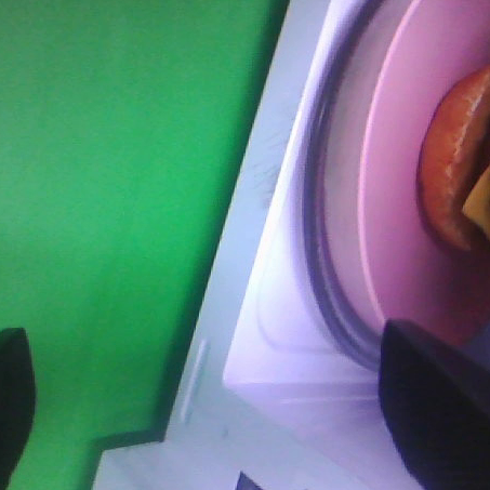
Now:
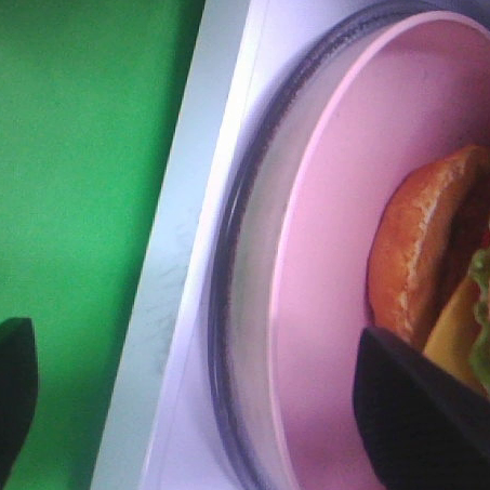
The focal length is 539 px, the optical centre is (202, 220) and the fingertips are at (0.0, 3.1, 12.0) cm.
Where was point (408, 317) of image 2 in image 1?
[452, 184]
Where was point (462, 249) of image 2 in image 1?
out of view
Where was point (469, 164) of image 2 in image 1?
out of view
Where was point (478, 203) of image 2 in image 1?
out of view
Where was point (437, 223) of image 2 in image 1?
[481, 112]
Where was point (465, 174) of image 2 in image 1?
out of view
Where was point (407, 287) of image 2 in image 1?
[453, 160]
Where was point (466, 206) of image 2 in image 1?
out of view
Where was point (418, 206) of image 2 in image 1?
[466, 99]
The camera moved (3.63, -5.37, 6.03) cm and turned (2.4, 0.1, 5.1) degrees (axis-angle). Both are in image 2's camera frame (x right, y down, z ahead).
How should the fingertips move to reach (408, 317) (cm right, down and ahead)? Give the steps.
Same point in image 1: (452, 184)
Lens distortion: small
Corrected for the turn = (452, 184) rotated by (-2.4, -0.1, -5.1) degrees = (447, 185)
Disparity in y = 185 - 317 = -132 px
Pixels from centre = 185 - 220 = -35 px
Depth = (focal length × move down - pixels from centre × move ahead) / disparity = (539 × (-5.37) - (-35) × 6.03) / (-132) = (-2894.43 - (-211.05)) / (-132) = -2683.38 / (-132) = 20.3 cm
Right of the camera = (x - centre x) × depth / focal length = (408 - 202) × 20.3 / 539 = 7.8 cm
Down from the camera = (y - centre y) × depth / focal length = (317 - 220) × 20.3 / 539 = 3.7 cm
Offset = (right, down, depth) - fingertips = (7.8, 3.7, 20.3) - (0.0, 3.1, 12.0) = (7.8, 0.6, 8.3) cm
Would the fingertips close on that exact spot? no
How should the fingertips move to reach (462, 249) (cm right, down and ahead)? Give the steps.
Same point in image 1: out of view, so can't triangulate
Depth ≈ 21.0 cm
Right of the camera = (x - centre x) × depth / focal length = (462 - 202) × 21.0 / 539 = 10.1 cm
Down from the camera = (y - centre y) × depth / focal length = (249 - 220) × 21.0 / 539 = 1.1 cm
Offset = (right, down, depth) - fingertips = (10.1, 1.1, 21.0) - (0.0, 3.1, 12.0) = (10.1, -2.0, 9.0) cm
Would the fingertips close on that exact spot? no
